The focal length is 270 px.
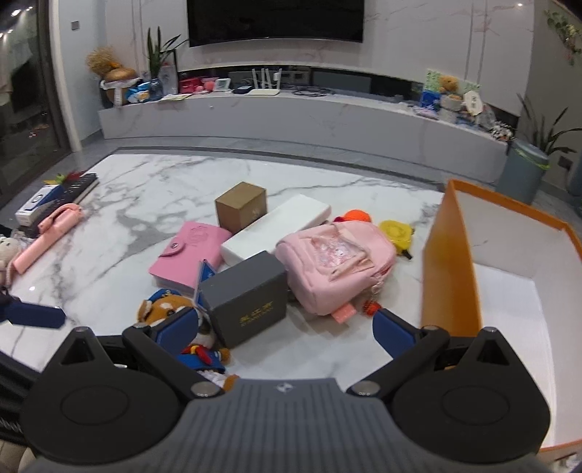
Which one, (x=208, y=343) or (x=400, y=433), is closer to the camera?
(x=400, y=433)

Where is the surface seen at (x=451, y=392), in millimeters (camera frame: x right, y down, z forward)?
(39, 36, 52)

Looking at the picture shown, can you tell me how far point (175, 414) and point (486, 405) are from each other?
0.07m

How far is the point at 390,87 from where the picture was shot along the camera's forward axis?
4.436 feet

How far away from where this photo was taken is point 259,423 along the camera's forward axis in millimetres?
46

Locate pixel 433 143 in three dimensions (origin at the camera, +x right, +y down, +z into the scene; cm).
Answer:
(75.3, -56.5, 125.5)

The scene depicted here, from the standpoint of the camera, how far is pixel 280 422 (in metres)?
0.05

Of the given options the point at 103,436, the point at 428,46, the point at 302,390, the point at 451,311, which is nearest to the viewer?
the point at 103,436

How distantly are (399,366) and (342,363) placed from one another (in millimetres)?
188

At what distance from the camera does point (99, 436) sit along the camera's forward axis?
0.110ft

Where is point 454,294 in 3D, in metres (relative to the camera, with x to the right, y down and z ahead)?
(0.132, 0.039, 0.194)

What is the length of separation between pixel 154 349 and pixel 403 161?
1563 millimetres

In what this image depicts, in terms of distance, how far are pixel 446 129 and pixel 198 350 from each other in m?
1.50

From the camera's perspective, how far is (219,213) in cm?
33.3

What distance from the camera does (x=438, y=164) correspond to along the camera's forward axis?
131.3 centimetres

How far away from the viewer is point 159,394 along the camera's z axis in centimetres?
5.2

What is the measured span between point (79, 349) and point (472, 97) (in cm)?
172.8

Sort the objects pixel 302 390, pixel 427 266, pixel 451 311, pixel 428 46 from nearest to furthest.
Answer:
pixel 302 390 → pixel 451 311 → pixel 427 266 → pixel 428 46

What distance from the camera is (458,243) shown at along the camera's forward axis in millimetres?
210

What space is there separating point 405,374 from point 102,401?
0.256 feet

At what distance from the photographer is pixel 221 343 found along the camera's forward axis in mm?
245

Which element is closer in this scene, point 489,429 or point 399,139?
point 489,429

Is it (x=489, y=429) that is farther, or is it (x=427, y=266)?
(x=427, y=266)
